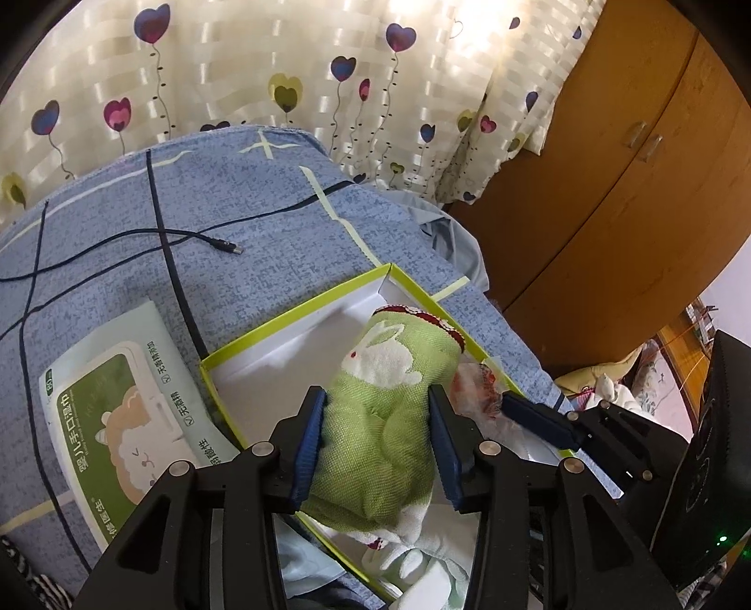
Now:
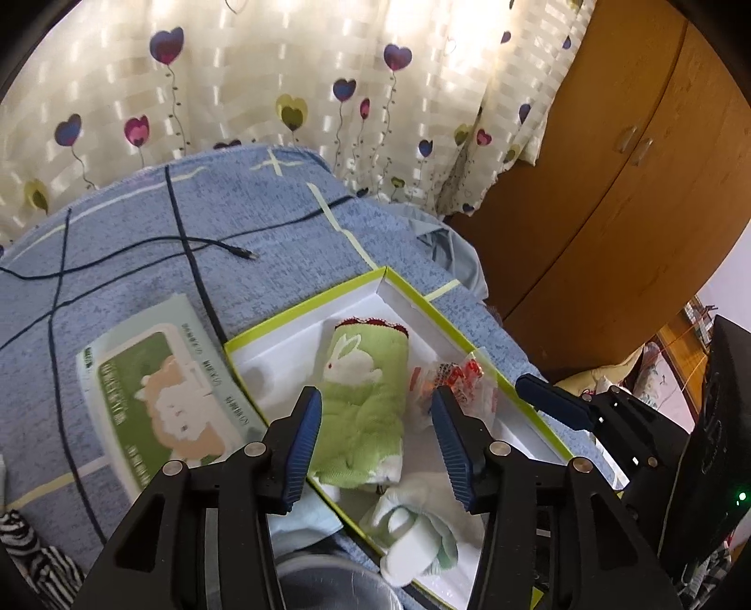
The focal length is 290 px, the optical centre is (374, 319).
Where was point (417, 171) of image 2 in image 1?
[417, 157]
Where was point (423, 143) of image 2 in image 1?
[425, 128]
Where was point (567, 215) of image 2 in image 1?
[571, 208]
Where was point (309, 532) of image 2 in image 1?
[310, 580]
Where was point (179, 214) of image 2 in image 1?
[158, 203]
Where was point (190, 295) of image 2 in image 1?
[166, 298]
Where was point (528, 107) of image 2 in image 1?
[535, 95]
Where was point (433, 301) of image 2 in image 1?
[442, 302]
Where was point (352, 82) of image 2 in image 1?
[352, 60]
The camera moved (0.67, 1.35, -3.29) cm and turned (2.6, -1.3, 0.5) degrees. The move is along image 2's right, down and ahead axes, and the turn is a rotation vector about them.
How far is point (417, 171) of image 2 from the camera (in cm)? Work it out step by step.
In image 1: (417, 157)
Lens distortion: too large to triangulate
Depth ≈ 65.4 cm
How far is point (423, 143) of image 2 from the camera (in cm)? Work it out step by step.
In image 1: (425, 128)
Lens distortion: too large to triangulate
Depth ≈ 57.8 cm
